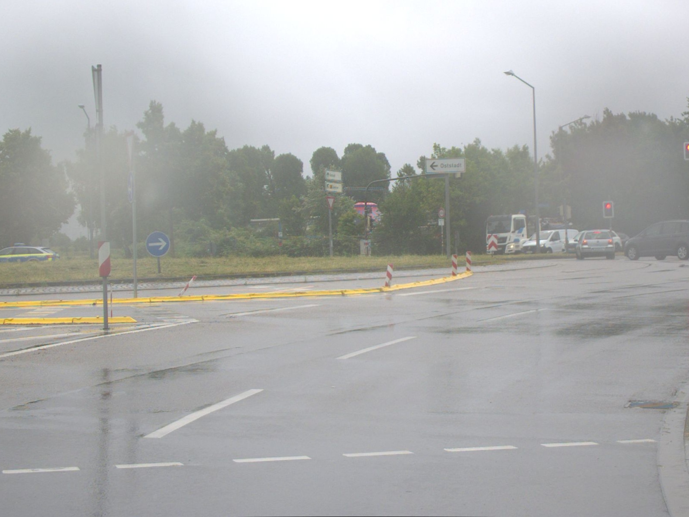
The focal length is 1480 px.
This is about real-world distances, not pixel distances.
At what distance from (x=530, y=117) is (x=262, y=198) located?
12.7 metres

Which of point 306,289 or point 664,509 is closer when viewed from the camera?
point 664,509

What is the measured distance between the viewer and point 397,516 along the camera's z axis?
25.4 ft

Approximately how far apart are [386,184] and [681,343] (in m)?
28.4

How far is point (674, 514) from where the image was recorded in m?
7.95

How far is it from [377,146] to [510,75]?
4.64 m

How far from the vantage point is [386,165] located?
4578 centimetres

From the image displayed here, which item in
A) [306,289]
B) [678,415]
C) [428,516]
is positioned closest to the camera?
[428,516]

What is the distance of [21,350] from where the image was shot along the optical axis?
17608 millimetres

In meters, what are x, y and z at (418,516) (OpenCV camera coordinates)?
(0.38, 1.33, 7.68)

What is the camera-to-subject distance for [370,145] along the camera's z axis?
45.9m

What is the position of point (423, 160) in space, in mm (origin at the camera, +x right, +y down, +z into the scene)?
(2438, -3008, 45744)

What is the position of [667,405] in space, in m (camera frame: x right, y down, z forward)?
(2.73, 1.24, 12.47)

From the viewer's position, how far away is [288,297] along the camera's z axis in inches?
1112

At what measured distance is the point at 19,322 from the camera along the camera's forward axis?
71.8ft

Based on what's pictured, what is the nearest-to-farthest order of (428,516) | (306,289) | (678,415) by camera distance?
(428,516)
(678,415)
(306,289)

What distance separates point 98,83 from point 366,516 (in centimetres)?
1401

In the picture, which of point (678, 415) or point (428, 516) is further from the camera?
point (678, 415)

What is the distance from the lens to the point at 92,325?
21.6 m

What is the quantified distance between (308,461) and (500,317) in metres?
36.2

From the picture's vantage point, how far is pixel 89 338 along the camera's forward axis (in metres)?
19.0

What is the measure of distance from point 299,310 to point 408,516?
54.9 feet
